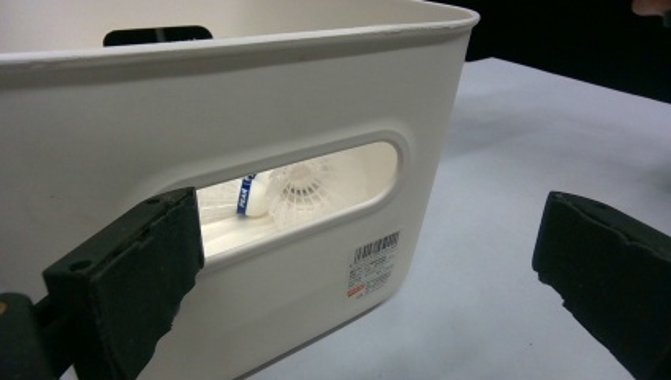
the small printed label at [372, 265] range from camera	15.6 centimeters
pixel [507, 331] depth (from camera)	18.3 centimeters
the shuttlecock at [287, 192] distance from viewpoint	26.2 centimeters
